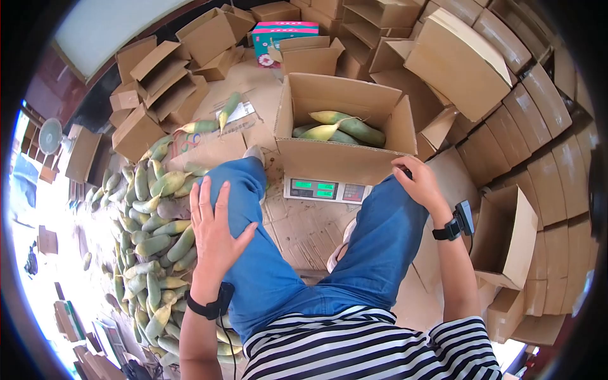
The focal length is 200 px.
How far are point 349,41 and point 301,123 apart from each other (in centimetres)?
59.2

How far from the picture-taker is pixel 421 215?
35.6cm

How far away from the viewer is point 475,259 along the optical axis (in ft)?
1.79

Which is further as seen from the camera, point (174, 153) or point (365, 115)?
point (174, 153)

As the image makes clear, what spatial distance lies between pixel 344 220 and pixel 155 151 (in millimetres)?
959

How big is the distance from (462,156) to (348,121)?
79.2 cm

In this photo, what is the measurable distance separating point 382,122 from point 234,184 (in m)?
0.53

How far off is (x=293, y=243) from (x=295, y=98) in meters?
0.52

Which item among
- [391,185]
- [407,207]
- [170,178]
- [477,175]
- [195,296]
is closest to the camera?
[195,296]

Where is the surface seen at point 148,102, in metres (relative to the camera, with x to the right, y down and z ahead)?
(-0.743, -0.422, 0.614)

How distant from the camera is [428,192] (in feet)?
1.05

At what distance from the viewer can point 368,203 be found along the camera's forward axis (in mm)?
433

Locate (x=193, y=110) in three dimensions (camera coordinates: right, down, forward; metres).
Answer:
(-0.611, -0.444, 0.863)

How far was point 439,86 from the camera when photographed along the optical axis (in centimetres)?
42.1

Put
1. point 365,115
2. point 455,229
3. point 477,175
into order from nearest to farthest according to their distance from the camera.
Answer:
1. point 455,229
2. point 365,115
3. point 477,175

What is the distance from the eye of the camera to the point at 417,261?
73.5 cm

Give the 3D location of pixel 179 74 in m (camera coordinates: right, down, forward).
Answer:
(-0.593, -0.553, 0.640)

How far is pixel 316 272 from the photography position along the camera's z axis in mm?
714

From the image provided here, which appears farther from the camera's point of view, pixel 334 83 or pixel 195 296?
pixel 334 83

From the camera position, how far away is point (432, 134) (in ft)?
2.07

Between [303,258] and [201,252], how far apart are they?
0.50 meters

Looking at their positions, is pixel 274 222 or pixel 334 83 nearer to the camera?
pixel 334 83

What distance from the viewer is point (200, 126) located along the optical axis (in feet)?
2.63
